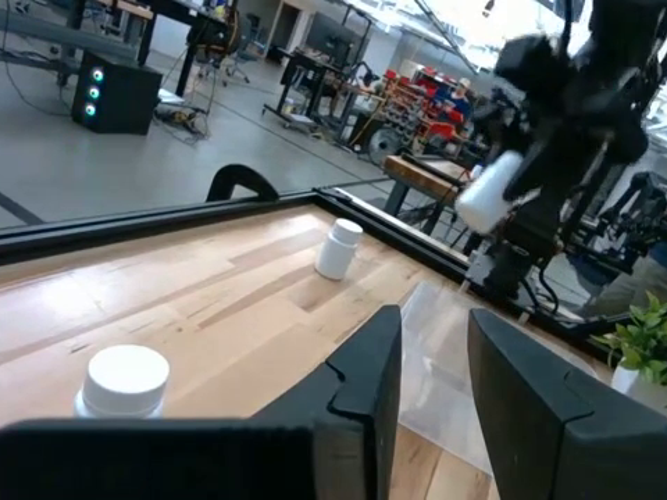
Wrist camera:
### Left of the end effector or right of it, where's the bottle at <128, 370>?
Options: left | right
left

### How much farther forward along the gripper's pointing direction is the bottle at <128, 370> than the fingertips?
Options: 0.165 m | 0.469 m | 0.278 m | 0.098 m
0.098 m

